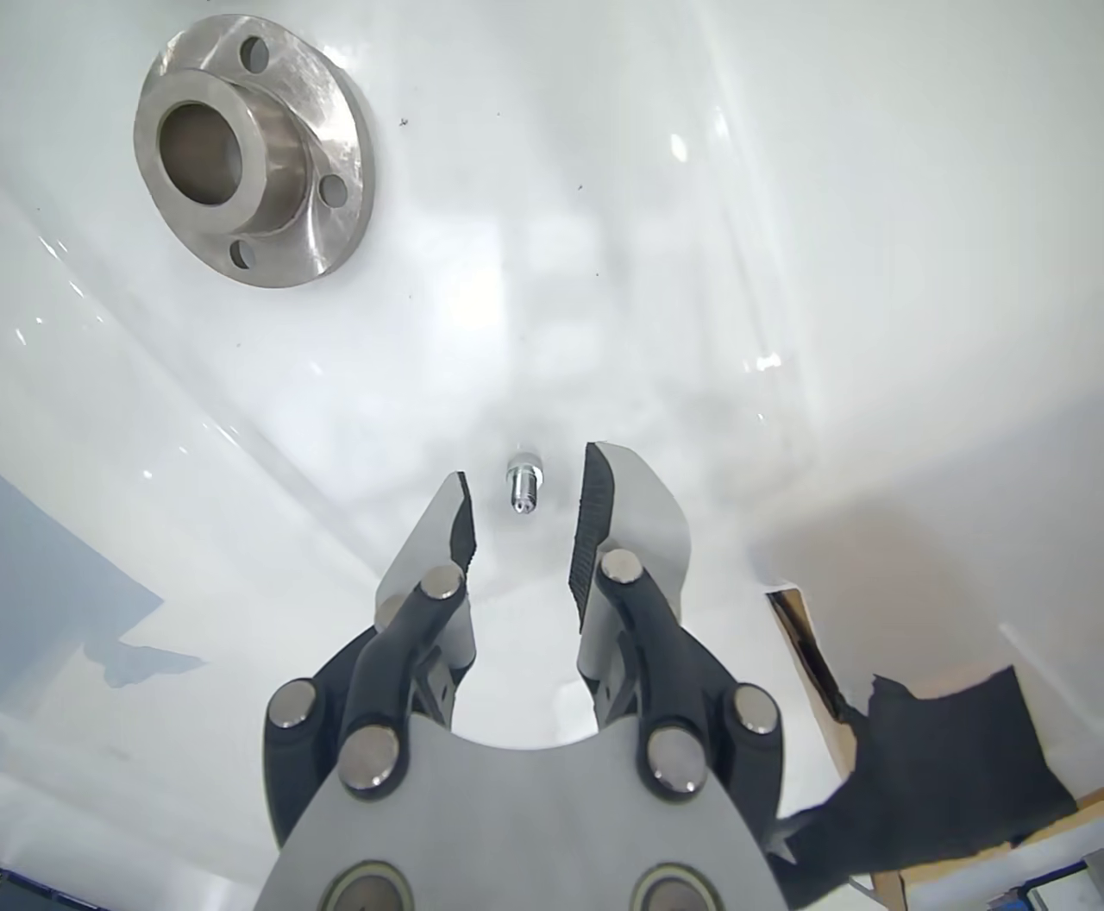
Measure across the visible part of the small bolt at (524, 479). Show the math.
Actual size ≈ 2.2 cm
Edges: (524, 451), (524, 513)
Size in pixels = 513 - 451 = 62 px
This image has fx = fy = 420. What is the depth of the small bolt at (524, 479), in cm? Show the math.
Distance = focal length * actual size / size in pixels = 420 * 2.2 / 62 = 14.9 cm
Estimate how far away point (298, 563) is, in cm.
17.6
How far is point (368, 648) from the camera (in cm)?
7.4
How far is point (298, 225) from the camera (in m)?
0.098
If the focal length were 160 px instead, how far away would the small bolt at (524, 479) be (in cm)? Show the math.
Distance = focal length * actual size / size in pixels = 160 * 2.2 / 62 = 5.7 cm
